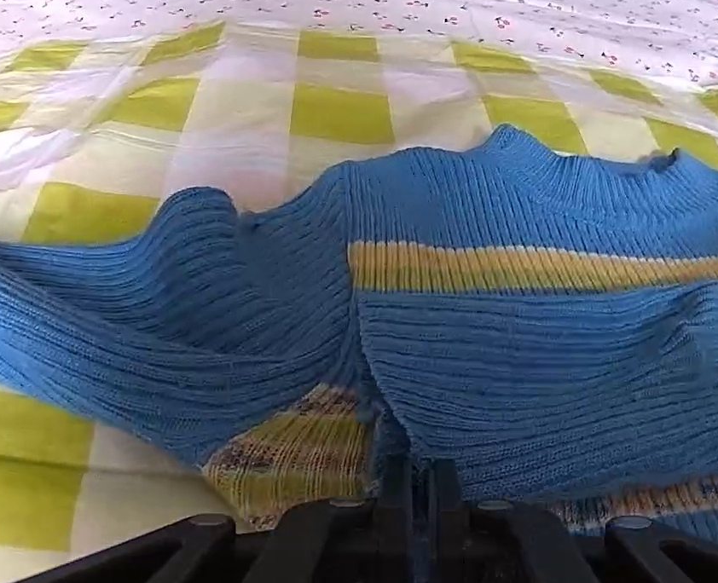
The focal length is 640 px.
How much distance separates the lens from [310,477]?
0.556 ft

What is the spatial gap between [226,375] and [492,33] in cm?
43.1

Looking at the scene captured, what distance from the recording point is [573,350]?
0.210 m

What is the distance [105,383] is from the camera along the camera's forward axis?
0.178 meters

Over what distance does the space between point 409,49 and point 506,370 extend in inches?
12.76

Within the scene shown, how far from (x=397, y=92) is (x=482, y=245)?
0.162 metres

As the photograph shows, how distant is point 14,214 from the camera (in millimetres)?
252

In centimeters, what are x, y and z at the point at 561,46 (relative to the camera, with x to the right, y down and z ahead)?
(17.3, -21.8, 51.2)

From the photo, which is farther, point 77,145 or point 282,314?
point 77,145

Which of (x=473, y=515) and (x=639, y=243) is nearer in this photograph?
(x=473, y=515)

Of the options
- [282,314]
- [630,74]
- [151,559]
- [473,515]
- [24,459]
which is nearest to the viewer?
[151,559]

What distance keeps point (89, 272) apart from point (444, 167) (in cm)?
15.9

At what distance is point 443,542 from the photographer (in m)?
0.100

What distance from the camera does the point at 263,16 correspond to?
1.614ft

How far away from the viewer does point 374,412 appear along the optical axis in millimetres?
188

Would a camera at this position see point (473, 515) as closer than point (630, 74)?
Yes

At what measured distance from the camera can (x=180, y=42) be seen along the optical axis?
435 mm

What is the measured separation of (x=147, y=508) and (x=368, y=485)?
0.212 ft

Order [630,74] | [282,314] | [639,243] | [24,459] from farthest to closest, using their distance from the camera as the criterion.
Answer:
[630,74]
[639,243]
[282,314]
[24,459]

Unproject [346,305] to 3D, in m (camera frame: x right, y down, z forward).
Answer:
(-0.004, 0.005, 0.224)

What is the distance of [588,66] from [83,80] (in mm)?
393

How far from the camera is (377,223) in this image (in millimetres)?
257

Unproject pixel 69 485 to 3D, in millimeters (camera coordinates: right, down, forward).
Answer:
(-88, 56, 170)
